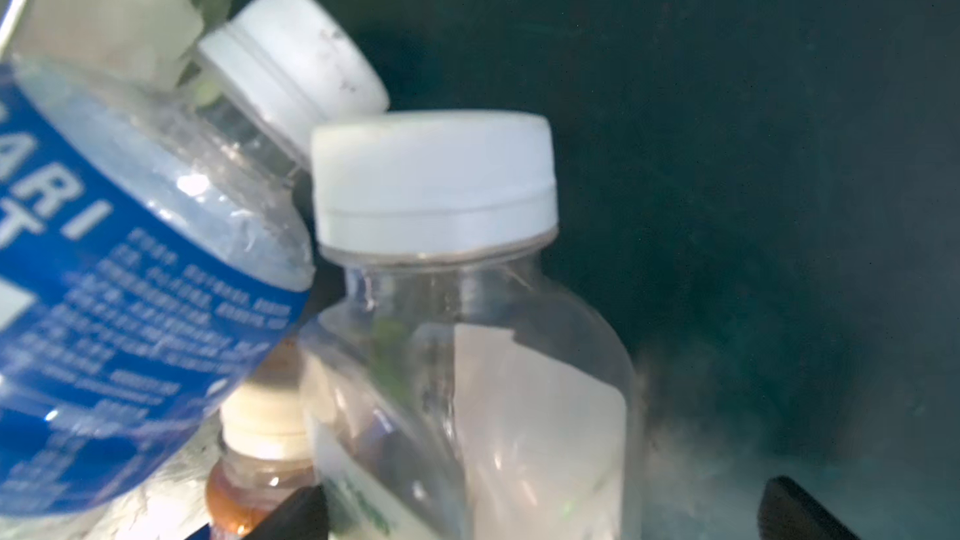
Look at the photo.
how do i move the hand so it points straight at the Pocari Sweat bottle at pixel x=105, y=262, left/right and up/down
(A) 5.7 cm right; 6.0 cm up (B) 5.7 cm left; 6.0 cm down (C) 5.7 cm left; 6.0 cm up (D) 5.7 cm right; 6.0 cm down
C

How much farther forward along the gripper's axis is the orange-capped bottle at pixel x=262, y=470 than the fingertips in centimeters?
1.0 cm.

Could you tell me how far to the left or right the orange-capped bottle at pixel x=262, y=470 is from the fingers?
(A) 6.2 cm left (B) 6.2 cm right
A

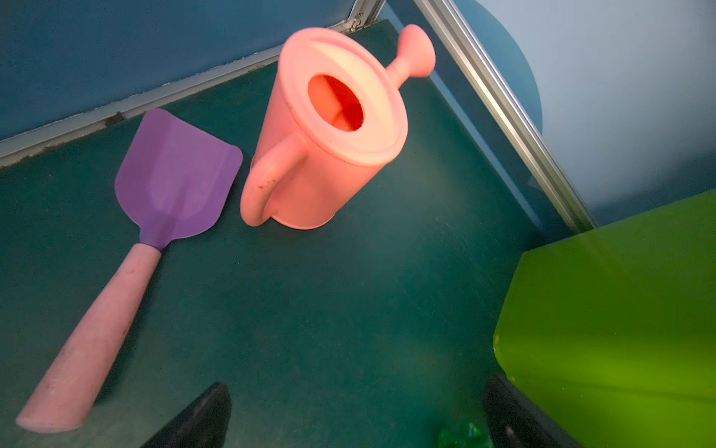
how do i move the hand so it points straight at the pink watering can at pixel x=334, y=131, left/right and up/down
(A) 0.9 cm left; 7.6 cm down (B) 0.9 cm left; 7.6 cm up
B

How much farther forward along the gripper's axis is the purple shovel at pixel x=180, y=167 than the fingertips?
(A) 41.0 cm (B) 24.4 cm (C) 14.5 cm (D) 68.8 cm
C

Could you tell me how far to the left or right the purple shovel at pixel x=180, y=167 is from the fingers?
(A) 13.6 cm right (B) 13.6 cm left
B

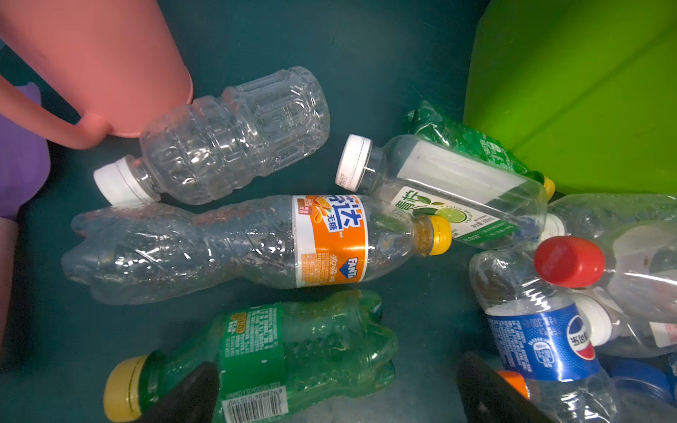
how do i move the hand so it points straight at the orange-label bottle at pixel x=330, y=218, left/right and up/down
(A) 0.0 cm left; 2.7 cm up (B) 0.0 cm left; 2.7 cm down
A

How much farther forward along the gripper's axis is the orange-label bottle at pixel x=330, y=218 than the fingertips?
(A) 11.9 cm (B) 7.5 cm (C) 19.1 cm
B

Could you tell me how far to the left or right the green bottle at pixel x=294, y=354 is from the fingers in centimeters?
1.9 cm left.

